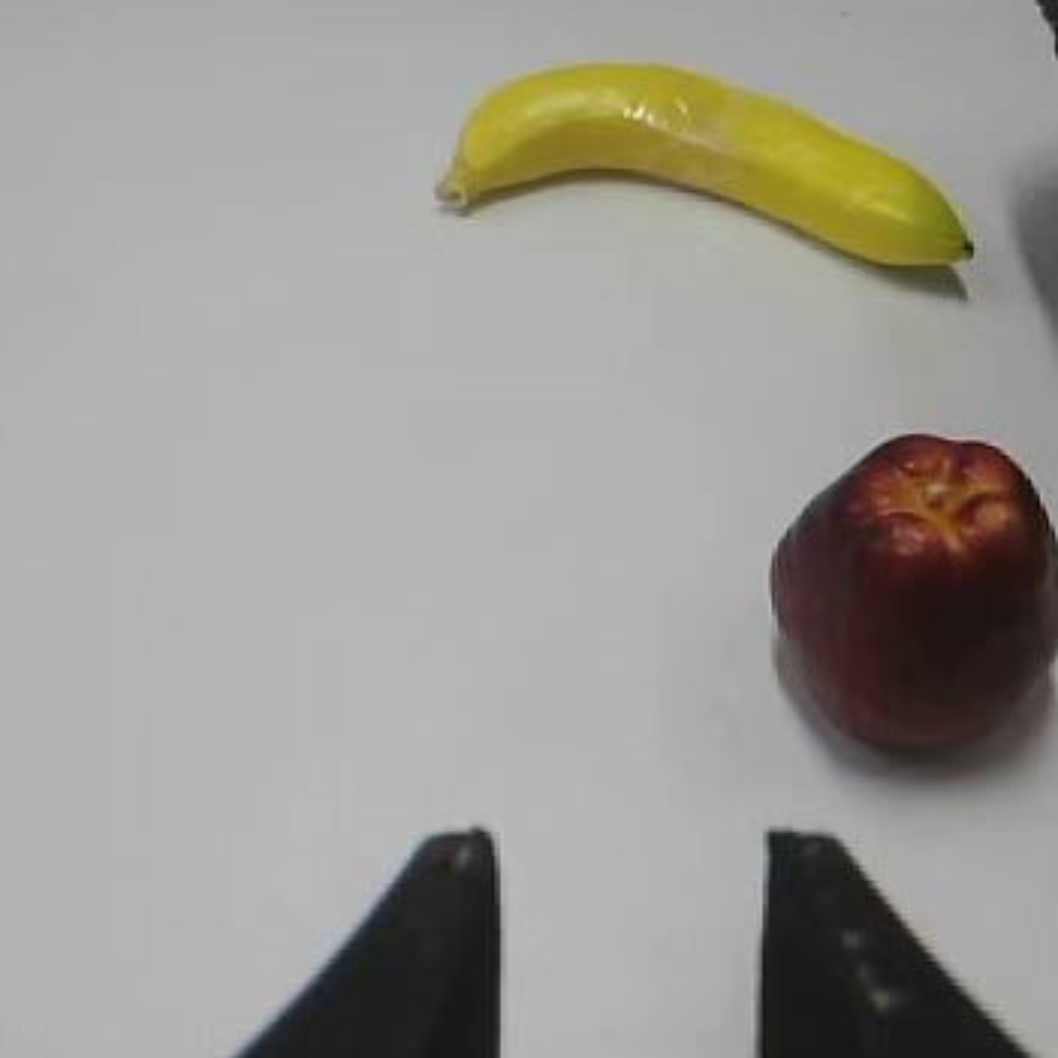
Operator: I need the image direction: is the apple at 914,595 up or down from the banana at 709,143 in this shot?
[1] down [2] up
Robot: 1
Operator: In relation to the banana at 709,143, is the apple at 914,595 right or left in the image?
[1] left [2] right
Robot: 2
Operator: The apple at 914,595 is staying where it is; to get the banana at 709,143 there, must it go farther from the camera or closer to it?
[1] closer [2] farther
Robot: 1
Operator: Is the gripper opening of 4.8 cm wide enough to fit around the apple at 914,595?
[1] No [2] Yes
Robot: 1
